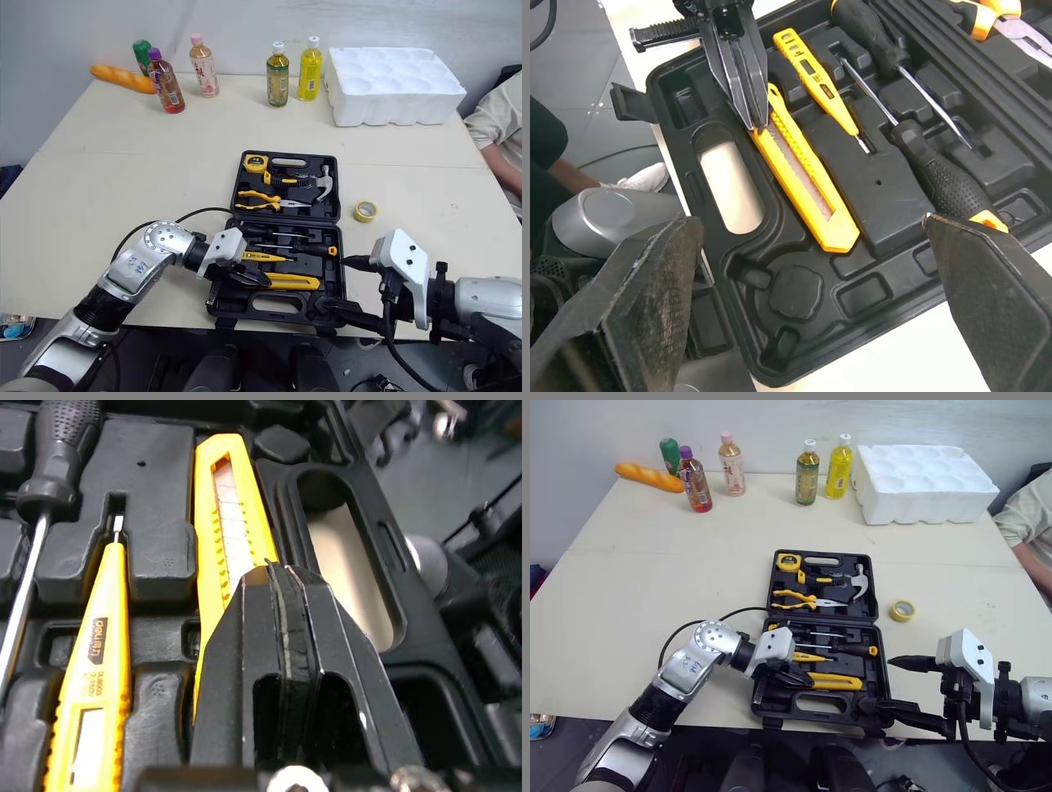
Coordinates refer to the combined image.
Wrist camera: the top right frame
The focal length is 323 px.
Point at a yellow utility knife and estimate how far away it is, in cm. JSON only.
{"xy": [807, 184], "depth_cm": 19.0}
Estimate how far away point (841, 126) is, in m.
0.20
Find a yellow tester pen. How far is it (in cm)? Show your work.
Pixel: (816, 69)
Opposite edges: (814, 98), (833, 85)
Size in the image = sqrt((833 - 814)^2 + (98 - 85)^2) = 23 px
True size ≈ 1.6 cm
Distance from the camera = focal length * true size / size in the image = 323 * 1.6 / 23 = 22.5 cm
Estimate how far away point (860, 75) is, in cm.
22.4
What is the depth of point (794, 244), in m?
0.18
